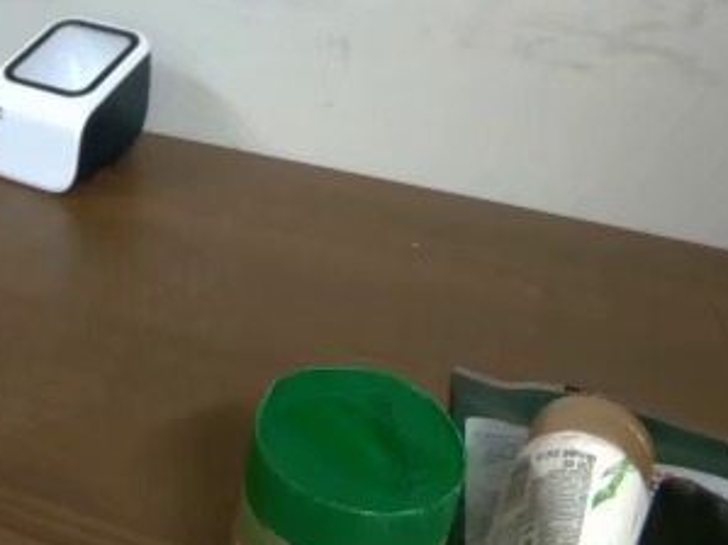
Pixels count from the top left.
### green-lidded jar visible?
yes

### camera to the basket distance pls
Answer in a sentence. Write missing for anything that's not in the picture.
missing

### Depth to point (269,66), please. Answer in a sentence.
The camera is 60.9 cm from point (269,66).

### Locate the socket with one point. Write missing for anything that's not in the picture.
missing

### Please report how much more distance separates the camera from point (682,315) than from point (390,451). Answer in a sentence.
It's 29.8 cm farther away.

